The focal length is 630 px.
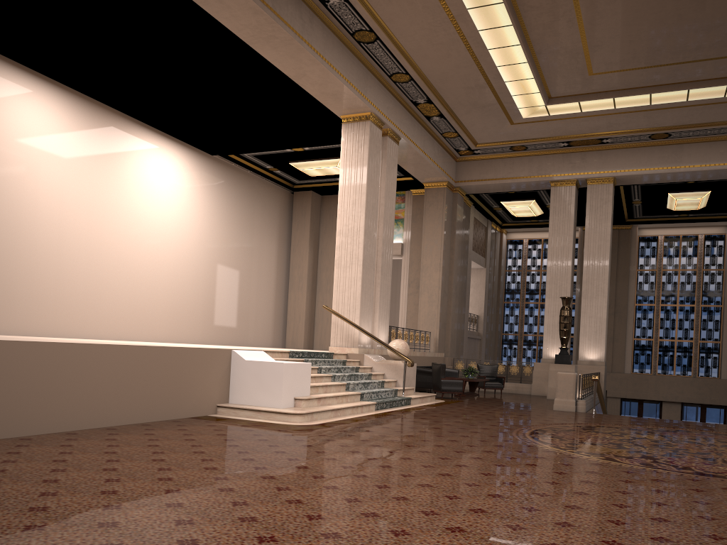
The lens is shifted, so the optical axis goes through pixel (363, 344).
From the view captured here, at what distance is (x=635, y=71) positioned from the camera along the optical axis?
13.6m

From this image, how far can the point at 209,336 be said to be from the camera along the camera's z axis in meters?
18.0

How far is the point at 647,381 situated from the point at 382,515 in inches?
855

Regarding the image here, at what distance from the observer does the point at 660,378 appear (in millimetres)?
22935

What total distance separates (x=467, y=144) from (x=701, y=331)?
1205 centimetres

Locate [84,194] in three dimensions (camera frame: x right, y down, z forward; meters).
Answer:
(-6.20, -3.32, 13.88)

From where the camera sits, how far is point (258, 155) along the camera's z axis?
18.1 metres

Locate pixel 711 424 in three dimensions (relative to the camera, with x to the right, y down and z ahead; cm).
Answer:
(656, 152, 1178)

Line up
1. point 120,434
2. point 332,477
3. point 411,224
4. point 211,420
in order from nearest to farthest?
point 332,477 < point 120,434 < point 211,420 < point 411,224

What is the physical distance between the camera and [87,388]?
7.04 m

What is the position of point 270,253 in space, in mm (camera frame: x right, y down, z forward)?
(-3069, -3001, 20716)

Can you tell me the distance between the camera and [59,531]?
3.35 metres

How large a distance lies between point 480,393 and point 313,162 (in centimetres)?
825

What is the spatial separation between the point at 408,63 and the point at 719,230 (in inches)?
619

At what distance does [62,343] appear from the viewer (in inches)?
264

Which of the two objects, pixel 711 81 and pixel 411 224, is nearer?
pixel 711 81

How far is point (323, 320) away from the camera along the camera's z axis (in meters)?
21.6

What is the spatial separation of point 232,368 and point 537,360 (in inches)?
737

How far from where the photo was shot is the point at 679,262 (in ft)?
77.6

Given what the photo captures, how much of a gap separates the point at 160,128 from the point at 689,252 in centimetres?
1918

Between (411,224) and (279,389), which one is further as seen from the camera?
(411,224)

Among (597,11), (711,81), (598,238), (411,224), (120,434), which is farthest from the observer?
(411,224)

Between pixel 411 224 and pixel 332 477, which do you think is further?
pixel 411 224
